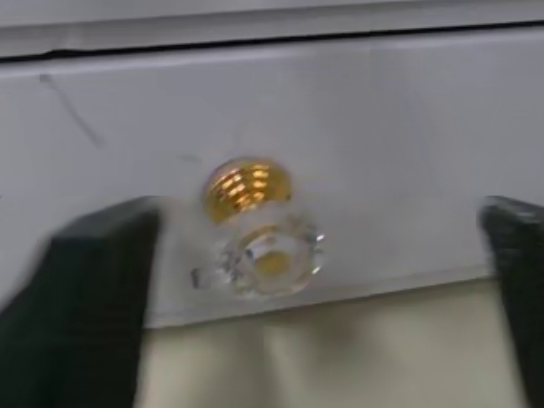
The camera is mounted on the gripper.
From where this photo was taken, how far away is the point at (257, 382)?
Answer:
123 millimetres
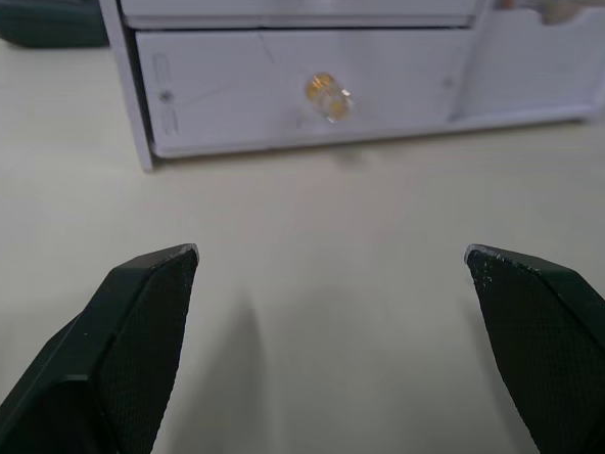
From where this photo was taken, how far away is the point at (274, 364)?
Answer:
112 millimetres
